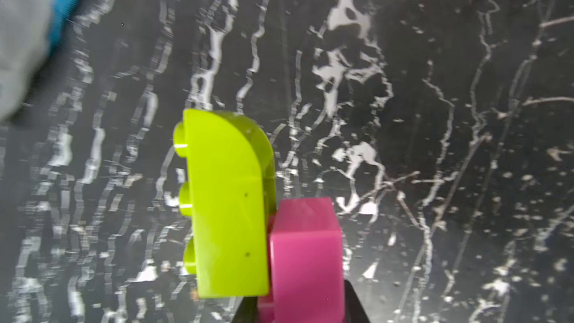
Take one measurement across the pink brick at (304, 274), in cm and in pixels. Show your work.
Real size ≈ 1.7 cm
Opposite edges: (271, 275), (342, 273)
Size in the image = √((342 - 271)² + (275 - 273)²) = 71 px
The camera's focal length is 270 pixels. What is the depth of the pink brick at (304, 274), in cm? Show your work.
Depth = focal length × real size / size in the image = 270 × 1.7 / 71 = 6.5 cm
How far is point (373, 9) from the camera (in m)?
0.168
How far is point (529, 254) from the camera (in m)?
0.130
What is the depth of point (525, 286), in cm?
13.0
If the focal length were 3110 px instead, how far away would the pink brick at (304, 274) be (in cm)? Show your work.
Depth = focal length × real size / size in the image = 3110 × 1.7 / 71 = 74.5 cm
